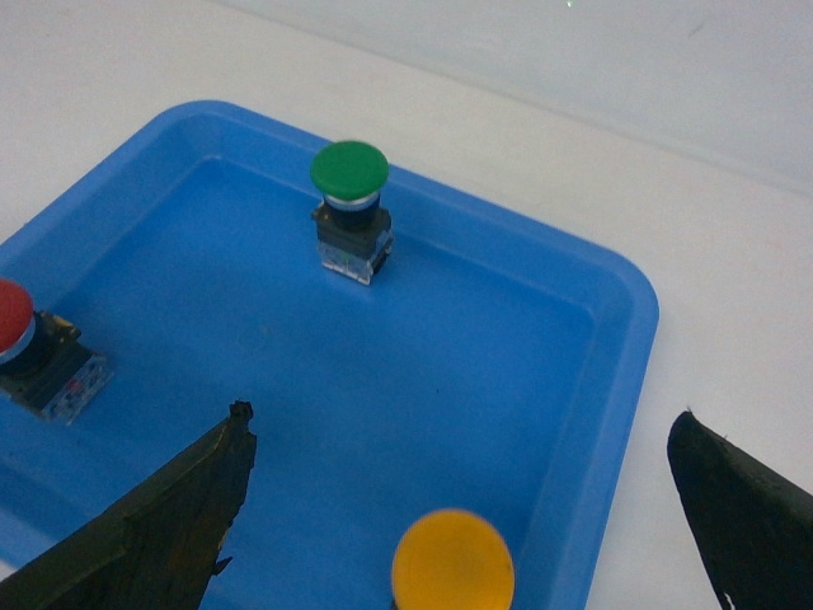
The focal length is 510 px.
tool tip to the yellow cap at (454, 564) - 8 cm
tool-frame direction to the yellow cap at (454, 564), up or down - down
